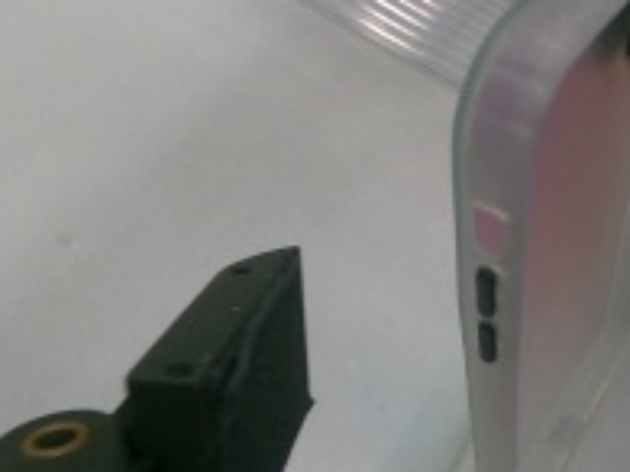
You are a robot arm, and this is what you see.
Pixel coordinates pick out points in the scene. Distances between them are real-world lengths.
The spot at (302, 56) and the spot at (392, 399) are 16 cm apart.
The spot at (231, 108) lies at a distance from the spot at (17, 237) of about 9 cm.
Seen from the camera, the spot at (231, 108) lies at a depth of 29 cm.
